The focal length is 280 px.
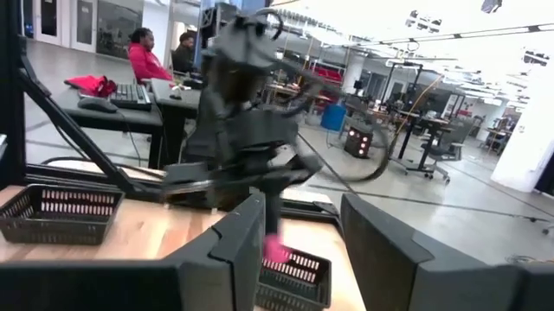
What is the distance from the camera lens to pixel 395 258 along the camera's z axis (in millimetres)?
66

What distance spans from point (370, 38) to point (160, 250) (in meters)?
5.592

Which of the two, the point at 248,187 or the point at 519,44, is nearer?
the point at 248,187

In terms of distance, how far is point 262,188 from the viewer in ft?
0.963

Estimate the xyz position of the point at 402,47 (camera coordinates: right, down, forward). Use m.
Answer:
(2.290, -2.039, 5.172)

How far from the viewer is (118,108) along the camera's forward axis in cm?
105.2

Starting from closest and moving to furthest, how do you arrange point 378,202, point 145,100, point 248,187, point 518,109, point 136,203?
point 248,187, point 136,203, point 145,100, point 378,202, point 518,109

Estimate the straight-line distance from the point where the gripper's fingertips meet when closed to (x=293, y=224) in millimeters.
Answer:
601

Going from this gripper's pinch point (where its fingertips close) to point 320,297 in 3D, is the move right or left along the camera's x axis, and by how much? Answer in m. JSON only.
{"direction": "right", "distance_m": 0.058}

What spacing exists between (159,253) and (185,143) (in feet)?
0.775

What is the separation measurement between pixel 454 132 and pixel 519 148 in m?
1.272

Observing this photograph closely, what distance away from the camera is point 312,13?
5.119 meters

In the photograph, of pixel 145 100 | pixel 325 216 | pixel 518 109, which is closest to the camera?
pixel 325 216

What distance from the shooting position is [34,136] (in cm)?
268.3

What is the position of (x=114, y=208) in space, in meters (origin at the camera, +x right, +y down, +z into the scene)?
(-0.312, 0.098, 0.537)

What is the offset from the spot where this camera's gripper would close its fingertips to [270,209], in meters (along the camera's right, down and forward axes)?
(-0.018, 0.035, 0.183)

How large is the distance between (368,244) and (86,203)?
1.943 feet

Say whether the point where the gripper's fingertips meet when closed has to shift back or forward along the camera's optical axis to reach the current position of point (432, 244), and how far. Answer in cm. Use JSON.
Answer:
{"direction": "back", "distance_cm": 4.3}

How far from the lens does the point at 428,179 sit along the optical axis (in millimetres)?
4904

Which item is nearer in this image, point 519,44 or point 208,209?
point 208,209

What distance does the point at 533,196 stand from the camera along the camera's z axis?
5.157 meters

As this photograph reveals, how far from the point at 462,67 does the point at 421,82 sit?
0.716 m

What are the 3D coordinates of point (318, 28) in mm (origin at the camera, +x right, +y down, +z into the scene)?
(763, -2388, 5214)

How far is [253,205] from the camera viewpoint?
0.094 m

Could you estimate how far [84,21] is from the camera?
16.166 ft

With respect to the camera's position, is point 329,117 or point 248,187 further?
point 329,117

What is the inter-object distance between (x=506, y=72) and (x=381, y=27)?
2.323 meters
